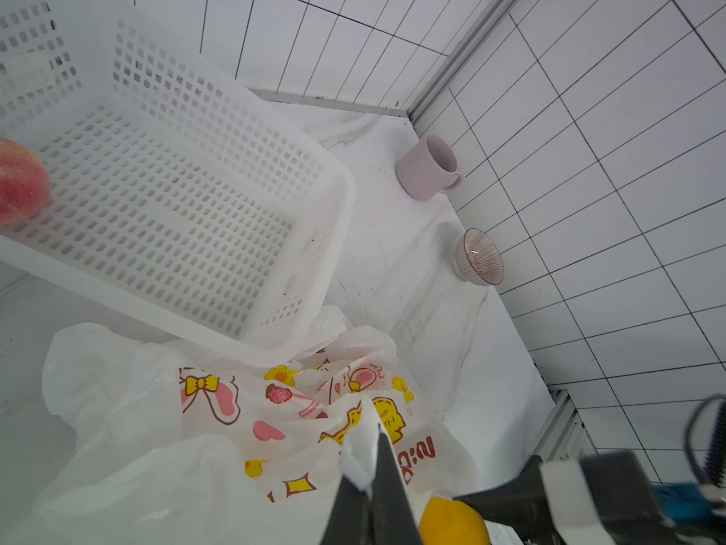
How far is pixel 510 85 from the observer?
63.5 cm

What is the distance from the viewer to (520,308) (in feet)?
2.325

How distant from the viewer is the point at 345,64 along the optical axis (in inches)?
22.65

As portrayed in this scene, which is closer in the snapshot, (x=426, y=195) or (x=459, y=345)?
(x=459, y=345)

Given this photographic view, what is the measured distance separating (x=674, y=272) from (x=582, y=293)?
0.136m

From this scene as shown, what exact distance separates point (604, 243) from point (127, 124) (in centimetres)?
76.3

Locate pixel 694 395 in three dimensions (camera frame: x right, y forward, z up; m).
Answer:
(0.562, 0.520, -0.196)

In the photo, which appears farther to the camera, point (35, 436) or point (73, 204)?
point (73, 204)

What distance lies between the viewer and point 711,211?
46.7 cm

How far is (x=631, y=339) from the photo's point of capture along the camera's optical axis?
569mm

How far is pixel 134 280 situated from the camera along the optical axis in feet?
1.027

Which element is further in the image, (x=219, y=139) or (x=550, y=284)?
(x=550, y=284)

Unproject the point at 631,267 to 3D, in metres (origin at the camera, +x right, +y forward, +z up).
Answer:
(0.477, 0.548, 0.008)

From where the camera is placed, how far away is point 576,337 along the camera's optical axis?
63.5cm

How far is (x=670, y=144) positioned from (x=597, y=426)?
20.18 inches

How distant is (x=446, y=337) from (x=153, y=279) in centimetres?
43.8

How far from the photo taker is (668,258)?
0.511 metres
